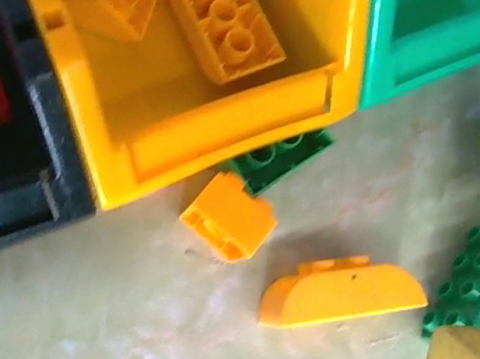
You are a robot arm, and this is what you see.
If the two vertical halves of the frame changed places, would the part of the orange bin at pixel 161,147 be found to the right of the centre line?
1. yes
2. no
1
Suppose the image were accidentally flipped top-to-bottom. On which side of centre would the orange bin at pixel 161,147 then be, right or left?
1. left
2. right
1
